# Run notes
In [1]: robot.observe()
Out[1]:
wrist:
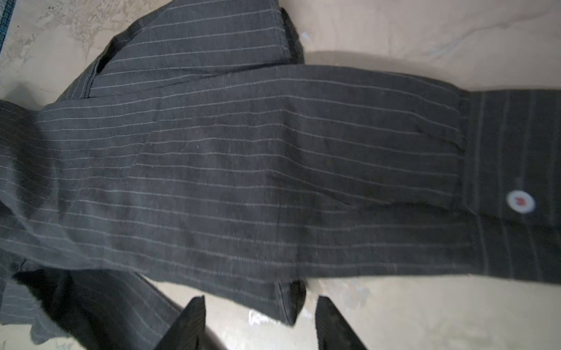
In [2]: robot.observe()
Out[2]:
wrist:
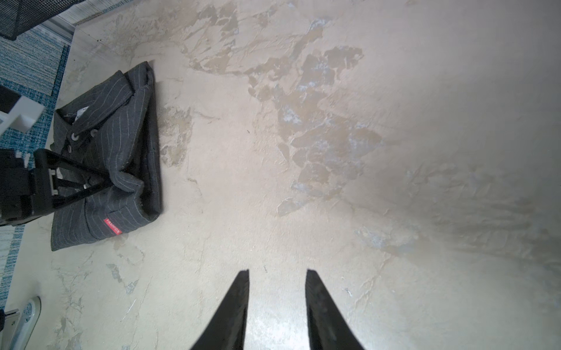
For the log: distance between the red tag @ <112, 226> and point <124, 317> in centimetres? 11.4
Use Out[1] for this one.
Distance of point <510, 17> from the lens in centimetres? 16.9
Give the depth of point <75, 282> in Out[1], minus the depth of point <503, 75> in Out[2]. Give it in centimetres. 7.5
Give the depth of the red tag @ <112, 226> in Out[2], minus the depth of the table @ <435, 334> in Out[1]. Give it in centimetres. 11.5
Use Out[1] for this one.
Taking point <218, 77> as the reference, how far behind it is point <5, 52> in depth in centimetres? 17.1
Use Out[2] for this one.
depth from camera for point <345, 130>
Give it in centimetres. 18.8
